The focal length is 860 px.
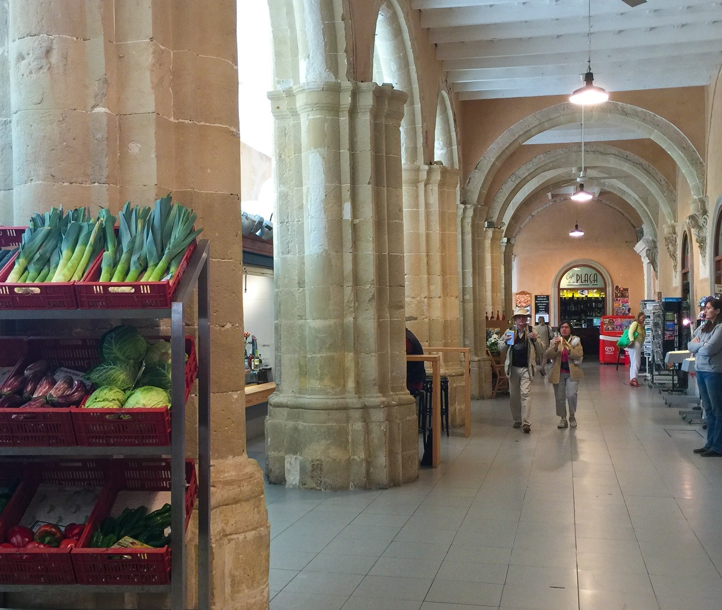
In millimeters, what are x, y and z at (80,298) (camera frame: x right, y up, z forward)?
(-896, 21, 2734)

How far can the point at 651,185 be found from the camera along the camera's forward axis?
63.7 ft

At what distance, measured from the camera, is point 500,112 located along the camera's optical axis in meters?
15.6

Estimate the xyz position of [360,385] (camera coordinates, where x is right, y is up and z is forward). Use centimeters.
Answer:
(-1, -67, 718)

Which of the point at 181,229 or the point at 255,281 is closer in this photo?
the point at 181,229

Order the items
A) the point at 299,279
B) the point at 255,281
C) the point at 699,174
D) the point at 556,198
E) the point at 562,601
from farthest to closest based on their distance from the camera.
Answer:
the point at 556,198 > the point at 699,174 > the point at 255,281 > the point at 299,279 > the point at 562,601

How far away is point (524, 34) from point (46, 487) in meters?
10.4

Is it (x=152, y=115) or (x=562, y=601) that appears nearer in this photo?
(x=152, y=115)

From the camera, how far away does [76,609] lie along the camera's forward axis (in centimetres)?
318

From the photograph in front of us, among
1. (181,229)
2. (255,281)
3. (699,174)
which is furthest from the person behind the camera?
(699,174)

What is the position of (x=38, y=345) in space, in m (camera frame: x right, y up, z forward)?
(-1.15, -0.15, 3.05)

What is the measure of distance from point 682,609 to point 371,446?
3295mm

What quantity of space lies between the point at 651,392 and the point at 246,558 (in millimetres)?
13281

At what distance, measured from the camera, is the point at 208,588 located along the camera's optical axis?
336 centimetres

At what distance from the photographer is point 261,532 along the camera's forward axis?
147 inches

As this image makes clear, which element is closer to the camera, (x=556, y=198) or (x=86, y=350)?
(x=86, y=350)

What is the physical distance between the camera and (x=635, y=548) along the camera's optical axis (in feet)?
17.2

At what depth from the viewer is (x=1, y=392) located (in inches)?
109

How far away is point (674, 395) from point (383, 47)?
806cm

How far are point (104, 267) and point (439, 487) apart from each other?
16.1ft

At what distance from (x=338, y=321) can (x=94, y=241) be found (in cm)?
422

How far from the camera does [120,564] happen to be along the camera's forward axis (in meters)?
2.74

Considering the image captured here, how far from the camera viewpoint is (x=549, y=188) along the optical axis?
26.2 meters
